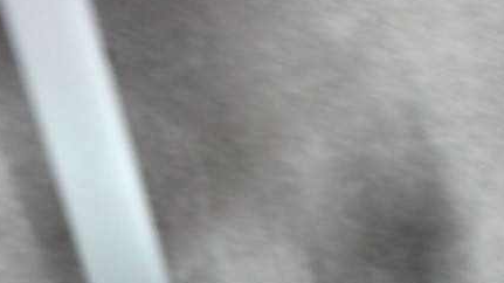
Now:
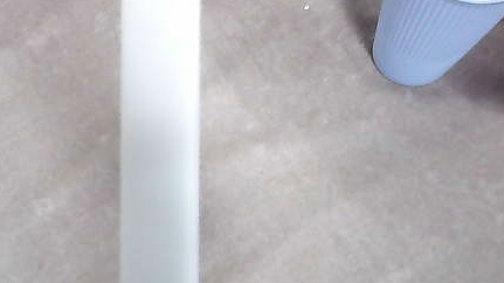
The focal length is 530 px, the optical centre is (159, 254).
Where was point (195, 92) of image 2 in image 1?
moved
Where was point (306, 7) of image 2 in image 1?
out of view
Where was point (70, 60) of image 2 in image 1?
out of view
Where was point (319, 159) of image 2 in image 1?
[485, 89]
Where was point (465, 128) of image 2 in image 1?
out of view
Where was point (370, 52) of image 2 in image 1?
out of view
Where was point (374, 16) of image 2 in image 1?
out of view
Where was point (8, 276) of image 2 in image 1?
out of view
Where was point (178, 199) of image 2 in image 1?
moved
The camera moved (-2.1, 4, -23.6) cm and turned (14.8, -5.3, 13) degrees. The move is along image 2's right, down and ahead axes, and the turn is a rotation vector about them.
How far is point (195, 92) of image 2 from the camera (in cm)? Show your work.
Same point in image 1: it moved, so can't triangulate
Depth ≈ 11.3 cm
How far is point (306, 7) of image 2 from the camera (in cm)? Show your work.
Same point in image 1: out of view, so can't triangulate
Depth ≈ 41.6 cm
